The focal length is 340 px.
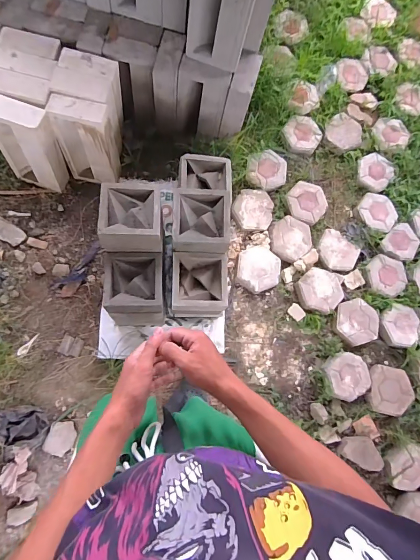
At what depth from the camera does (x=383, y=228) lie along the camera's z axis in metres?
1.578

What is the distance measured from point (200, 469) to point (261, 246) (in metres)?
1.252

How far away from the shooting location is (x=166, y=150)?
151.9 centimetres

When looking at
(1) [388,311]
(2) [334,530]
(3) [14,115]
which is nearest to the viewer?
(2) [334,530]

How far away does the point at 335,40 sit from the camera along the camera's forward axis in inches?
66.56

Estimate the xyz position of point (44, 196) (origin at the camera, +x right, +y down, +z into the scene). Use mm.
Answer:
(-712, -360, 1458)

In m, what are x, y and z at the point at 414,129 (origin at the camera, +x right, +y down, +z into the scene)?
(1.017, -0.746, 1.680)

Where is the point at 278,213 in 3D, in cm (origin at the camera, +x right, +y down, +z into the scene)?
(31.1, -30.4, 153.9)

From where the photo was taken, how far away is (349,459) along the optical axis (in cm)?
135.7

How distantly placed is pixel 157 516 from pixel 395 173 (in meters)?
1.806

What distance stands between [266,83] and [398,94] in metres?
0.710

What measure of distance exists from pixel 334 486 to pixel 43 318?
127.3cm

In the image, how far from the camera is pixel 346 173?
1635 millimetres

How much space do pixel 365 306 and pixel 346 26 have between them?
1.411 metres

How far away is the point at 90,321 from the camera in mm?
1404

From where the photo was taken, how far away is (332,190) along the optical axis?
64.65 inches

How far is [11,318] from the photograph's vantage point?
1330 mm

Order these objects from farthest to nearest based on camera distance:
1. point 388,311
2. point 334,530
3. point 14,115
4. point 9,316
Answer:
point 388,311 > point 9,316 > point 14,115 > point 334,530

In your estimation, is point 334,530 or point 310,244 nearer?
point 334,530

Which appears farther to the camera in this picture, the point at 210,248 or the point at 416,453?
the point at 416,453

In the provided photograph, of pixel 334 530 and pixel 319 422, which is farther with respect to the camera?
pixel 319 422

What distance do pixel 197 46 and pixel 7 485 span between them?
1.694 metres

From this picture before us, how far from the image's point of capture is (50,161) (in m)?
1.307
